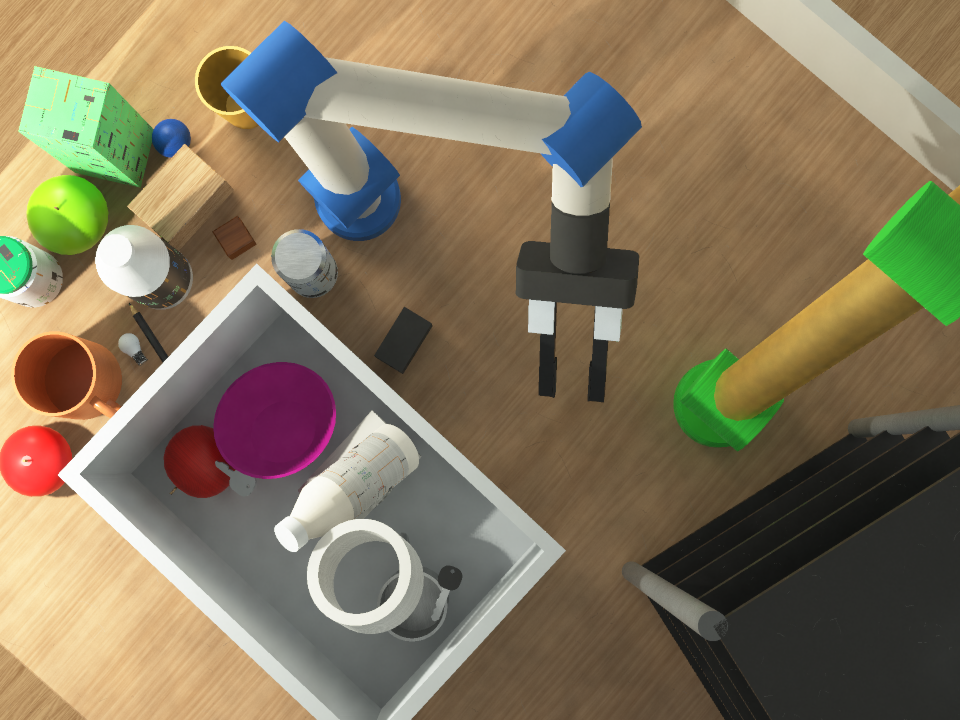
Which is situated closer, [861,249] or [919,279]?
[919,279]

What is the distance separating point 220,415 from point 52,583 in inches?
10.18

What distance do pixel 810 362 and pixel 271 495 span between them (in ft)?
1.996

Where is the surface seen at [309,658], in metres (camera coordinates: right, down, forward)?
(-0.166, 0.290, 1.578)

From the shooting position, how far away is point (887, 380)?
66.20 inches

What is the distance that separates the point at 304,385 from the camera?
63.97 inches

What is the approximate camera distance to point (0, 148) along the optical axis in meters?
2.482

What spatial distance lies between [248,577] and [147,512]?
0.154 meters

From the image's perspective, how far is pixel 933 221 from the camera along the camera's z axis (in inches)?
42.84

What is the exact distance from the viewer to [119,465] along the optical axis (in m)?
1.584

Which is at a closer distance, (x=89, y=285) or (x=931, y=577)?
(x=931, y=577)

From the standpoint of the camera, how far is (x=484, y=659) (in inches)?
65.45

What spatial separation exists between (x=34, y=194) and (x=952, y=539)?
982 millimetres

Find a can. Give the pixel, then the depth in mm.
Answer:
[304, 263], 1555 mm

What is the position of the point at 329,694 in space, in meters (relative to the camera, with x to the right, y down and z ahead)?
(-0.139, 0.310, 1.503)

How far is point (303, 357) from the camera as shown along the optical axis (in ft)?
5.513

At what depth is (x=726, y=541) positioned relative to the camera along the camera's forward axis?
1.518m
